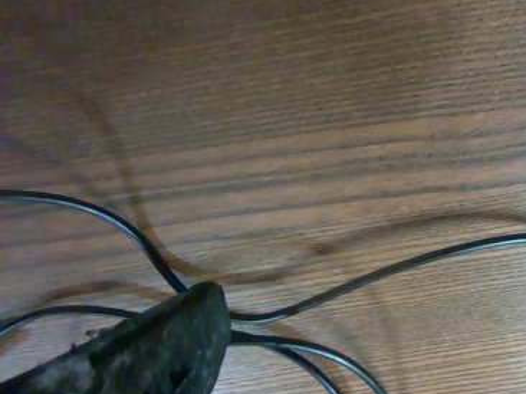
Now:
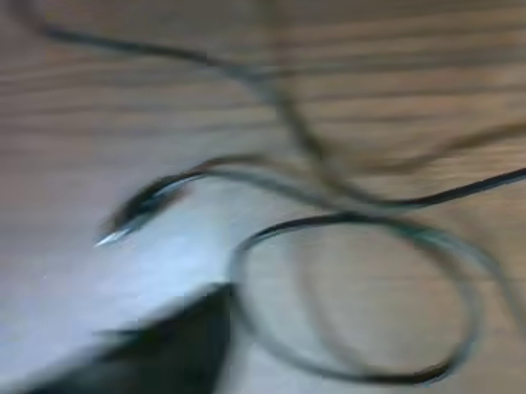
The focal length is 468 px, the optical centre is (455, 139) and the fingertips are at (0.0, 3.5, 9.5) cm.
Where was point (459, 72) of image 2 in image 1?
[310, 186]
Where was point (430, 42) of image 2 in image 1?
[281, 160]
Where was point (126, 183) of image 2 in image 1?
out of view
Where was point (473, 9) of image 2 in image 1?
[316, 130]
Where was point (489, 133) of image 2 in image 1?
[345, 238]
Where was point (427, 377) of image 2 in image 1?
out of view
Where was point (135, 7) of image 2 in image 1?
out of view
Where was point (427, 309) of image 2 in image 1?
out of view
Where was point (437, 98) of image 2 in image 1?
[292, 211]
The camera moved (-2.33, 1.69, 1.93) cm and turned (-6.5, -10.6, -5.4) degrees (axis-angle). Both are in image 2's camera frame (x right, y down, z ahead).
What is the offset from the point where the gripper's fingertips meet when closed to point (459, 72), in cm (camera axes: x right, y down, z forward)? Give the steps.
Match in image 1: (310, 186)
Lens distortion: small
With the camera's turn undone = (310, 186) rotated by (6.5, 10.6, 5.4) degrees = (400, 123)
Disparity in x = 400 - 459 = -59 px
Pixels from centre = 400 - 455 = -55 px
Depth = (focal length · move right - pixels from centre · move ahead) / disparity = (468 · (-2.33) - (-55) · 1.93) / (-59) = (-1090.44 - (-106.15)) / (-59) = -984.29 / (-59) = 16.7 cm
Right of the camera = (x - centre x) · depth / focal length = (459 - 455) · 16.7 / 468 = 0.1 cm
Down from the camera = (y - centre y) · depth / focal length = (72 - 139) · 16.7 / 468 = -2.4 cm
Offset = (right, down, depth) - fingertips = (0.1, -2.4, 16.7) - (0.0, 3.5, 9.5) = (0.1, -5.9, 7.2) cm
If I closed now, would that point be between the fingertips? no
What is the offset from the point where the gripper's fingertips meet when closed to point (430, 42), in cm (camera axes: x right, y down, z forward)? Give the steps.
Match in image 1: (281, 160)
Lens distortion: small
With the camera's turn undone = (281, 160) rotated by (6.5, 10.6, 5.4) degrees = (375, 95)
Disparity in x = 375 - 430 = -55 px
Pixels from centre = 375 - 455 = -80 px
Depth = (focal length · move right - pixels from centre · move ahead) / disparity = (468 · (-2.33) - (-80) · 1.93) / (-55) = (-1090.44 - (-154.4)) / (-55) = -936.04 / (-55) = 17.0 cm
Right of the camera = (x - centre x) · depth / focal length = (430 - 455) · 17.0 / 468 = -0.9 cm
Down from the camera = (y - centre y) · depth / focal length = (42 - 139) · 17.0 / 468 = -3.5 cm
Offset = (right, down, depth) - fingertips = (-0.9, -3.5, 17.0) - (0.0, 3.5, 9.5) = (-0.9, -7.0, 7.5) cm
If I closed now, would that point be between the fingertips? no
